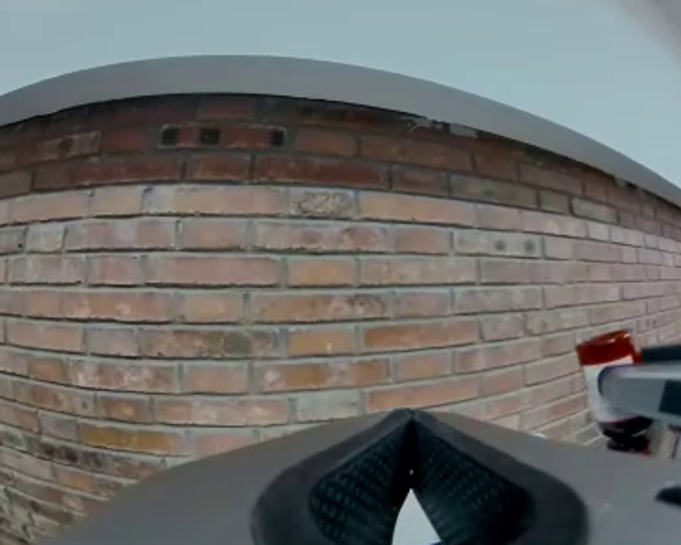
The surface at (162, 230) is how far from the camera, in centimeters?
About 44.9 cm

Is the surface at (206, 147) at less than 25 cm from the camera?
No

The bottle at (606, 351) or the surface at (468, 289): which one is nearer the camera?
The bottle at (606, 351)

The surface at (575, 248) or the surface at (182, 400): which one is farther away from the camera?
The surface at (575, 248)

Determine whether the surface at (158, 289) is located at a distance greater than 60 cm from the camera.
No

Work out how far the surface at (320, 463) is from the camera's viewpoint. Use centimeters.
About 6.5 cm

